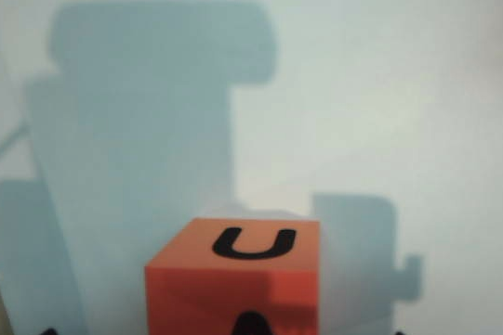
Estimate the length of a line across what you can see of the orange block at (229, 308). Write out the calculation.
Real size: about 5.1 cm
Endpoints: (147, 308), (317, 308)
Size in pixels = 317 - 147 = 170 px
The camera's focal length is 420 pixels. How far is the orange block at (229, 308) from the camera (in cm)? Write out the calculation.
Depth = focal length * real size / size in pixels = 420 * 5.1 / 170 = 12.6 cm
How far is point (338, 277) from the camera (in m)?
0.17
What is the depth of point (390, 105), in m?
0.15
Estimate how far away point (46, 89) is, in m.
0.17
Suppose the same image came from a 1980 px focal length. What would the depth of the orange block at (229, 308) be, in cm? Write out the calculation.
Depth = focal length * real size / size in pixels = 1980 * 5.1 / 170 = 59.4 cm
